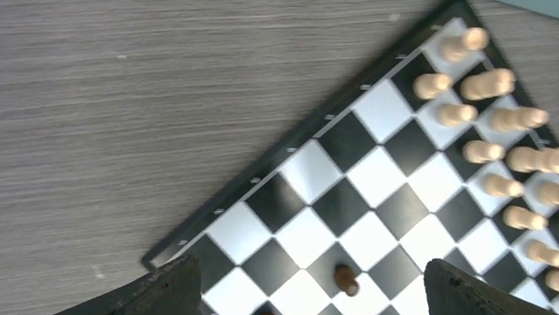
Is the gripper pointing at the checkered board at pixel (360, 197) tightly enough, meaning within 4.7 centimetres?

No.

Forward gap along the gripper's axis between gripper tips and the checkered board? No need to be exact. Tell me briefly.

10 centimetres from the fingertips.

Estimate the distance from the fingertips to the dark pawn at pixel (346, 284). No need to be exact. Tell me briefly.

Something like 12 centimetres.

